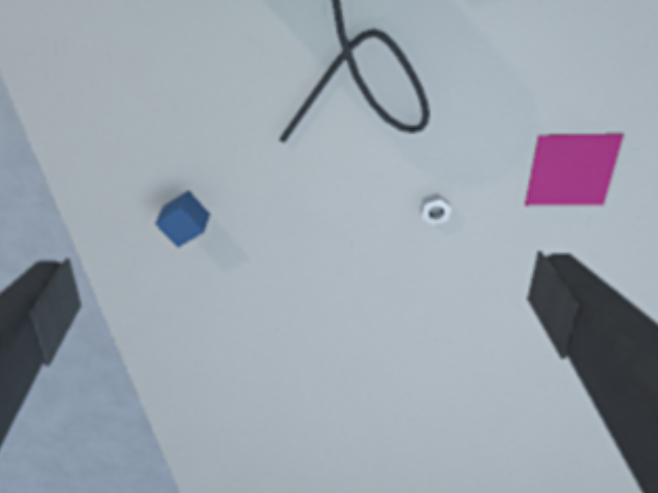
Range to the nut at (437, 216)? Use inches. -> About 16.3 inches.
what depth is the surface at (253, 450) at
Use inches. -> About 23.2 inches.
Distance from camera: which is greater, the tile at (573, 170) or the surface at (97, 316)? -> The surface at (97, 316).
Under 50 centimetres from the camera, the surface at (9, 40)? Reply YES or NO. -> YES.
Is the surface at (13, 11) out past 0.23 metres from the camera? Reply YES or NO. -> YES.
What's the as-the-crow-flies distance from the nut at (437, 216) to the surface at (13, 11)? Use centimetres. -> About 32.1 centimetres.
